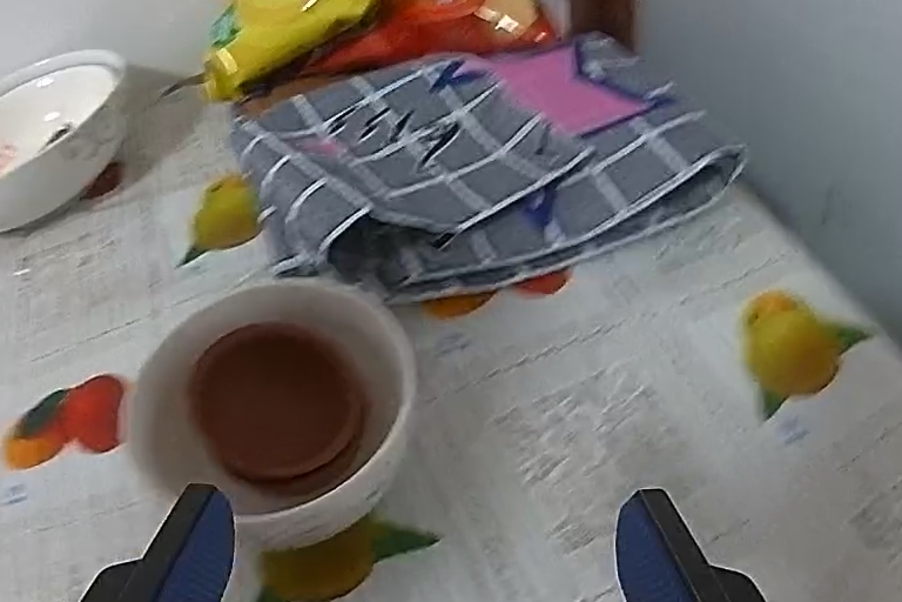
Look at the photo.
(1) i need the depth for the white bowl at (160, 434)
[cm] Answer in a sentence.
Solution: Relative to the camera, the white bowl at (160, 434) sits at a depth of 29.2 centimetres.
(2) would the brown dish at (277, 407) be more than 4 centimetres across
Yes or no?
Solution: Yes.
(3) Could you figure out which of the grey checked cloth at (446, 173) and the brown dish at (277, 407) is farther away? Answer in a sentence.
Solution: Of the pair the grey checked cloth at (446, 173) and the brown dish at (277, 407), the one farther out is the grey checked cloth.
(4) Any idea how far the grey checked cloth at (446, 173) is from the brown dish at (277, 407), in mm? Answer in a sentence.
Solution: Between the grey checked cloth at (446, 173) and the brown dish at (277, 407), the distance is 183 millimetres.
